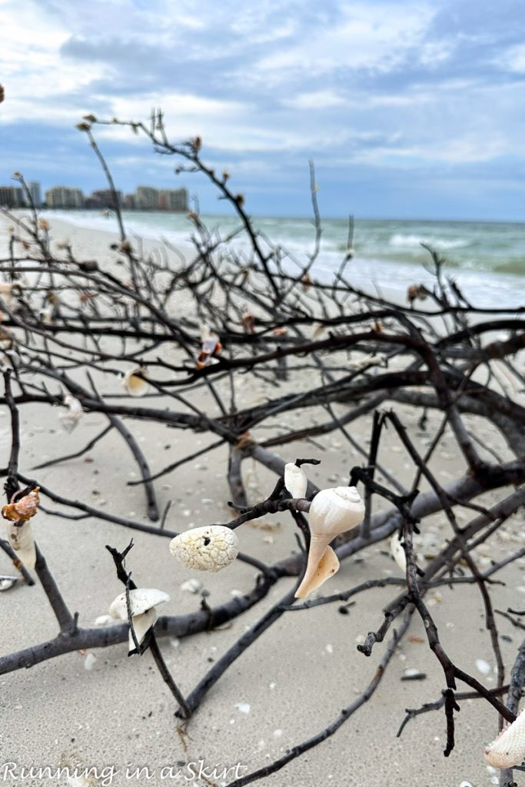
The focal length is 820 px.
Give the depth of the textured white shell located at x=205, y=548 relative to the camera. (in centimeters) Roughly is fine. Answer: 64
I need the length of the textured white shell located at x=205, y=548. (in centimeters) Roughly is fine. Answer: 5
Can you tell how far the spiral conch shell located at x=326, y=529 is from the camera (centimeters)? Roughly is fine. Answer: 62
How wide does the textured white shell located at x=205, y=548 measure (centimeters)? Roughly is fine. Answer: 3
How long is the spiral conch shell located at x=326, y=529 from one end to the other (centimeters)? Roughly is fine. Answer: 9
